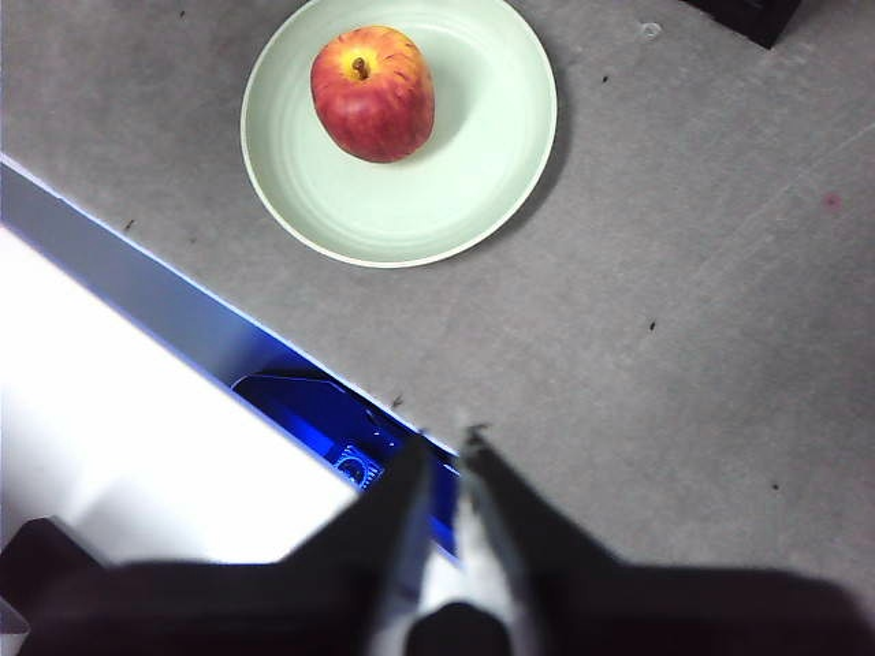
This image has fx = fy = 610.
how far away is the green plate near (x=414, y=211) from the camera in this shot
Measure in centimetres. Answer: 39.4 centimetres.
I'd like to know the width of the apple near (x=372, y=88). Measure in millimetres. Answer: 67 millimetres.
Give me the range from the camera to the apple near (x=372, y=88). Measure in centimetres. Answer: 33.9 centimetres.
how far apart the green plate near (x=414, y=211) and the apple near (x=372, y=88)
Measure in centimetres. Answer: 8.2 centimetres.
